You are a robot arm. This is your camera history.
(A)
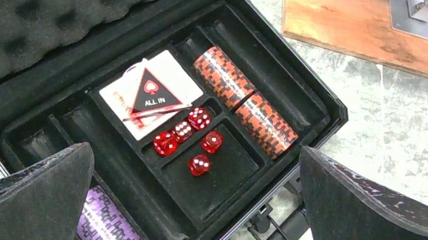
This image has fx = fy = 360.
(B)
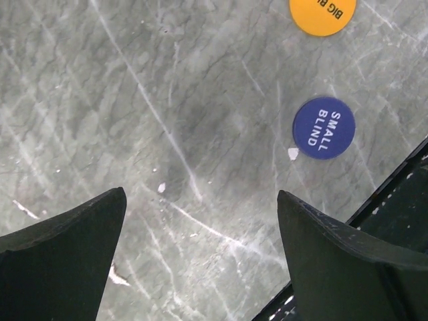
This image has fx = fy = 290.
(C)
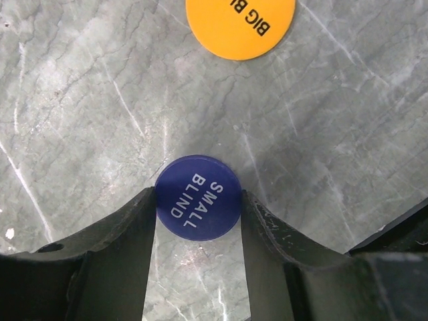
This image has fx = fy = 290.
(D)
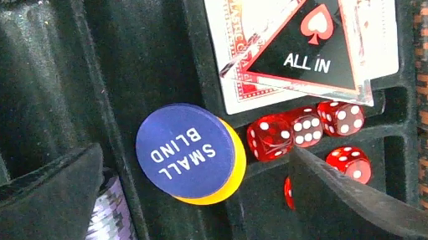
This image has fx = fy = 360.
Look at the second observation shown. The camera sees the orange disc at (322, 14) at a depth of 20.5 centimeters.
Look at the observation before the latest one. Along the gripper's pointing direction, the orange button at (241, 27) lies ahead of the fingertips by 4.7 centimeters.
